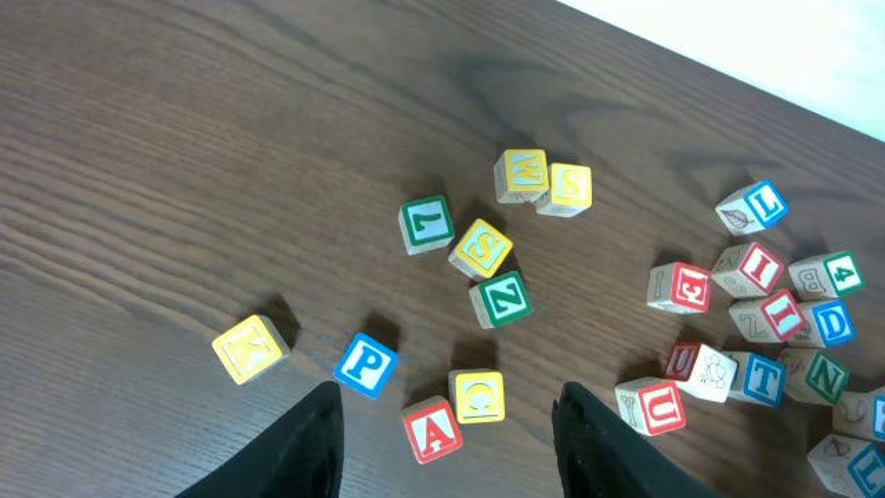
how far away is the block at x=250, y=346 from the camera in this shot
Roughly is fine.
Maybe 26 centimeters.

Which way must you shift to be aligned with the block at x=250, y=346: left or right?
It's left for the block at x=250, y=346.

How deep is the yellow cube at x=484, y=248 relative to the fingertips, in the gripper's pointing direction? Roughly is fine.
Something like 20 centimeters.

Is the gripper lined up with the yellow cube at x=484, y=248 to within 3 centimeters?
no

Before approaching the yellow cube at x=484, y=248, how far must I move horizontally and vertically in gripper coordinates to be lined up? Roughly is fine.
Shift 3 centimeters right and 6 centimeters down.

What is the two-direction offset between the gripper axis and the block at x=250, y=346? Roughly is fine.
The gripper should go 11 centimeters left and 9 centimeters down.

